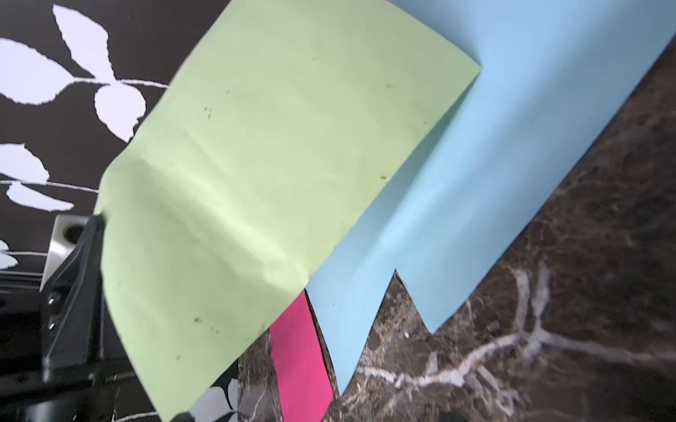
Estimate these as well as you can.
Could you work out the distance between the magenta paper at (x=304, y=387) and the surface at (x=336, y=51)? Roughly 29.7 cm.
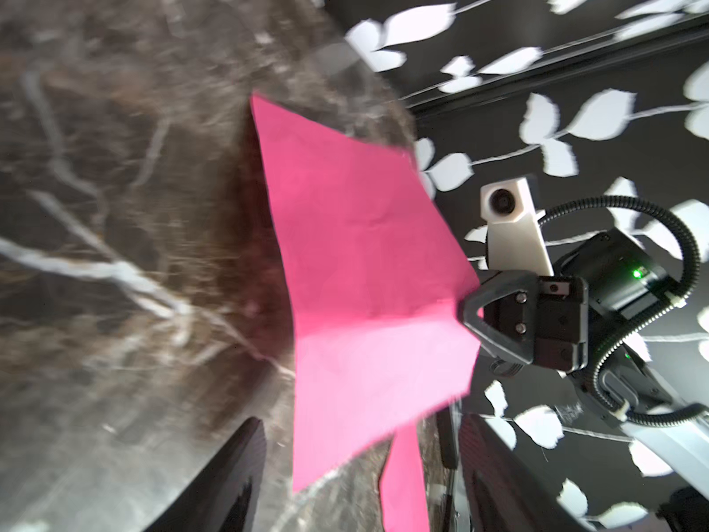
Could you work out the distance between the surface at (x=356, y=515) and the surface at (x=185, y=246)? Roughly 25.3 cm.
